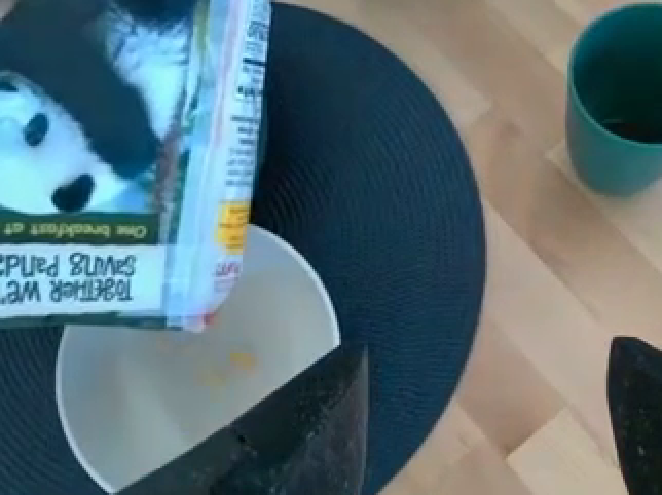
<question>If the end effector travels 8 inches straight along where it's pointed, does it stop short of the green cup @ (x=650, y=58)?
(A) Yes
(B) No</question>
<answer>(A) Yes</answer>
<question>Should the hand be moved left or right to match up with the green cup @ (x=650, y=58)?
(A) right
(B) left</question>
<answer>(A) right</answer>
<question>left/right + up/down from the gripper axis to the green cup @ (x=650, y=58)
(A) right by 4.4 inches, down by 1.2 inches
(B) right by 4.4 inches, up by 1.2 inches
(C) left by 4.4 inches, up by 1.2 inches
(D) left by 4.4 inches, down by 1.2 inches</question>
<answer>(B) right by 4.4 inches, up by 1.2 inches</answer>
